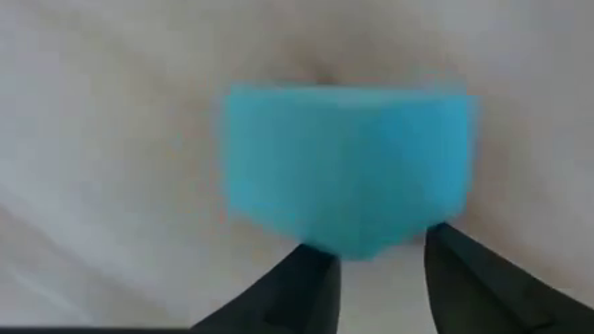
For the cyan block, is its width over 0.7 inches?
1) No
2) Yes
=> 2
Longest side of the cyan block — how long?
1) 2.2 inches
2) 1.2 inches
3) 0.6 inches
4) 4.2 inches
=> 1
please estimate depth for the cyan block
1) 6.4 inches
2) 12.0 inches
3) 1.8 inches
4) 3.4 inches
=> 4
